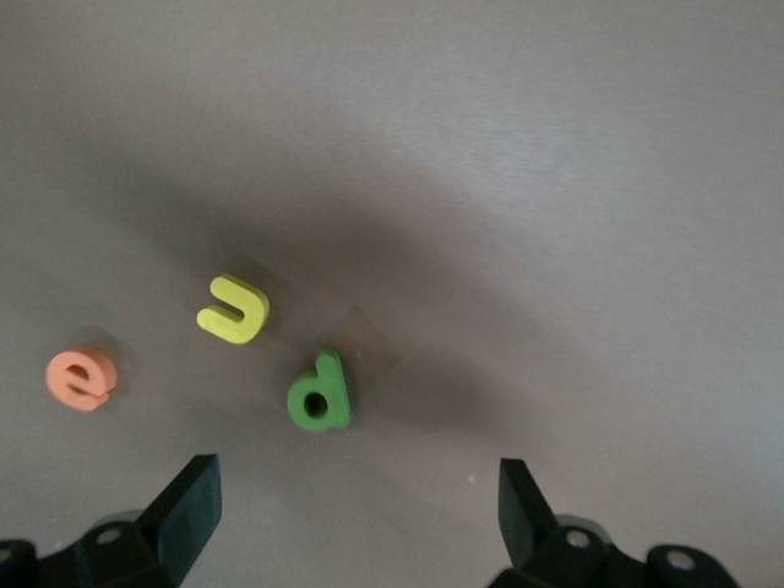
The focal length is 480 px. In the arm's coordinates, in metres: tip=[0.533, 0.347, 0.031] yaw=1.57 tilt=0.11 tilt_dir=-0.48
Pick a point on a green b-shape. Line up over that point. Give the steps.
Green b-shape: at (320, 407)
Spot straight below the gripper: (373, 415)
Error right in the image ≈ -0.022 m
Error up in the image ≈ 0.004 m
Image right, in the arm's axes = (cos(yaw), sin(yaw)) = (cos(1.57), sin(1.57)) = (0.001, 1.000)
Image up, in the arm's axes = (-sin(yaw), cos(yaw)) = (-1.000, 0.001)
Move = error right × image right + error up × image up = -0.022 × (0.001, 1.000) + 0.004 × (-1.000, 0.001) = (-0.004, -0.022) m
New position = tip + move = (0.533, 0.347) + (-0.004, -0.022) = (0.529, 0.325) m
Length of the move = √((-0.004)² + (-0.022)²) = 0.022 m
Already lined up (within 0.02 m)? 0.022 ≥ 0.02, so no
